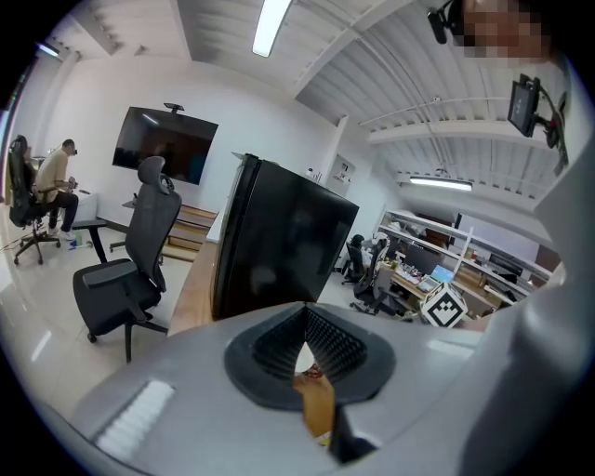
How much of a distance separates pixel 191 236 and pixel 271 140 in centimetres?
169.4

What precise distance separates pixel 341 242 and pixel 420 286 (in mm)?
1966

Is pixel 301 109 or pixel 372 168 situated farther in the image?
pixel 372 168

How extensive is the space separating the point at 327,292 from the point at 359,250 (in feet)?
2.875

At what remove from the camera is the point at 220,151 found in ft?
4.915

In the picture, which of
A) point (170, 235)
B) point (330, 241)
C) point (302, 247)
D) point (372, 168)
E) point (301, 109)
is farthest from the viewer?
point (372, 168)

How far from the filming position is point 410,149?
189.5 centimetres

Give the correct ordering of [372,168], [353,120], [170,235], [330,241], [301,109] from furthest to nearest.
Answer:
[372,168], [353,120], [301,109], [170,235], [330,241]

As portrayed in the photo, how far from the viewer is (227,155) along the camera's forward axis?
1553mm

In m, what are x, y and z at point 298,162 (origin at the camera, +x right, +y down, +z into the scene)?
(-0.010, -1.105, 1.949)

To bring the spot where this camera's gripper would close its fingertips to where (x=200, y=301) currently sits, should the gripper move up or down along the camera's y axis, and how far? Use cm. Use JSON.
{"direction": "down", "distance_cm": 17.1}

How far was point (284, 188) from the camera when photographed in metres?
0.315

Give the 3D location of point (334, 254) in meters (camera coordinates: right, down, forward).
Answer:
(0.118, 0.062, 0.466)

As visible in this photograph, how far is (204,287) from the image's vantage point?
0.461 metres

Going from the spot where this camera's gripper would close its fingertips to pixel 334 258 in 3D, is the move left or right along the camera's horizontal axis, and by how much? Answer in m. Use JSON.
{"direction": "right", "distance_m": 0.112}

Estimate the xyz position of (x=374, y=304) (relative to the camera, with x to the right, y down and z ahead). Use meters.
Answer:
(0.804, 0.738, 1.322)

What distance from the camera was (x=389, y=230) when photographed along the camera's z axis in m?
2.878

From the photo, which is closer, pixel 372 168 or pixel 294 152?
pixel 294 152

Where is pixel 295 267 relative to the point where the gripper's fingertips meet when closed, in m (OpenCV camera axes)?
(-0.021, 0.040, 0.301)

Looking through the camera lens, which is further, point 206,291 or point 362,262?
point 362,262

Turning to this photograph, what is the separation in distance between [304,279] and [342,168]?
7.095 ft

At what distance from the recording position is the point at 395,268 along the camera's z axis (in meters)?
1.936

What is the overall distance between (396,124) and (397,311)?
3.156 meters

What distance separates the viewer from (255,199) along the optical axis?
0.297 meters

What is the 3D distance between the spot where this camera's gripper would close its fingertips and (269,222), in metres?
0.249

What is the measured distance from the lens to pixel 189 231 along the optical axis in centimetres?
157.1

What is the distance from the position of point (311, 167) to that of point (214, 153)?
4.603 ft
